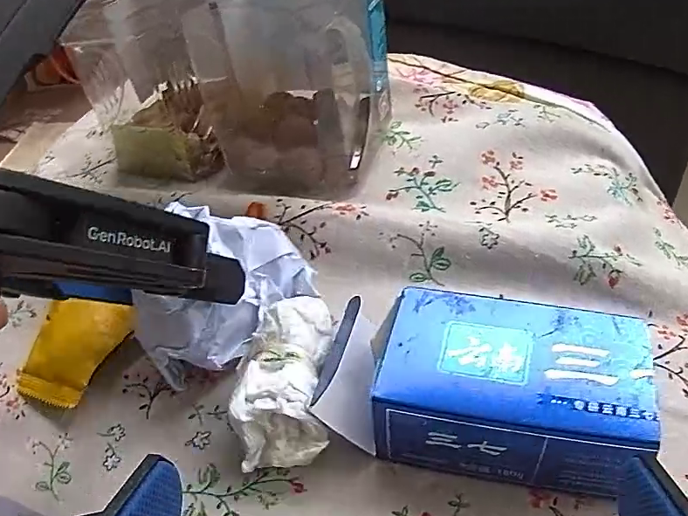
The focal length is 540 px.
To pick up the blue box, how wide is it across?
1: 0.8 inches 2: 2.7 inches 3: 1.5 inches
2
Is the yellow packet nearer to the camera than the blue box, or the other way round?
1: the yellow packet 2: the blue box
2
